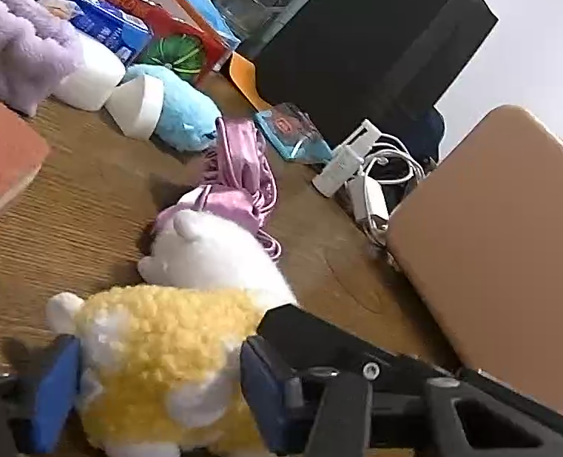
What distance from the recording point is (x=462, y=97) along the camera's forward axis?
2850 mm

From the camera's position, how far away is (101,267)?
0.744 ft

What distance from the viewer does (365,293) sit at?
1.561 ft

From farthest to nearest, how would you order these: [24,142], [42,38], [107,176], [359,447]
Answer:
[107,176], [42,38], [24,142], [359,447]

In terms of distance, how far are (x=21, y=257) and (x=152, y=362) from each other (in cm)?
8.7

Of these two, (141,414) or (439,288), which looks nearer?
(141,414)

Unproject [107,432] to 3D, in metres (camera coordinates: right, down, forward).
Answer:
(-0.045, 0.056, 0.138)

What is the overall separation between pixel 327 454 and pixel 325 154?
0.61 meters

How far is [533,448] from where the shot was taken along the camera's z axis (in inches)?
3.07

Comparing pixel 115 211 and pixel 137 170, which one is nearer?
pixel 115 211

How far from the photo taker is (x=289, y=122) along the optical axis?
0.64m

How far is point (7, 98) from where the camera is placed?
10.00 inches

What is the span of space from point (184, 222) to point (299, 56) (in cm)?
61.6

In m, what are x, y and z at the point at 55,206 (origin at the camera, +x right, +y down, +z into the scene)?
(-0.100, -0.010, 0.232)

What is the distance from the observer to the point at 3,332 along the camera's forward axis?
0.525 ft

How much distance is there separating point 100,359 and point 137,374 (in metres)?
0.01

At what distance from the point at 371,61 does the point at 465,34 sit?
14.1cm

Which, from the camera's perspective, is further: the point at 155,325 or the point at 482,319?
the point at 482,319

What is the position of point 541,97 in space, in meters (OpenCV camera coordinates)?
(1.361, -0.643, 2.566)

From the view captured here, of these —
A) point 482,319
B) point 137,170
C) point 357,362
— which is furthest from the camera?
point 482,319

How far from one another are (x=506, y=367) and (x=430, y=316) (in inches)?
5.09

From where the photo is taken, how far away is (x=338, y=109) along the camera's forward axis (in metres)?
0.70

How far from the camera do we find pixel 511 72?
2.69 metres
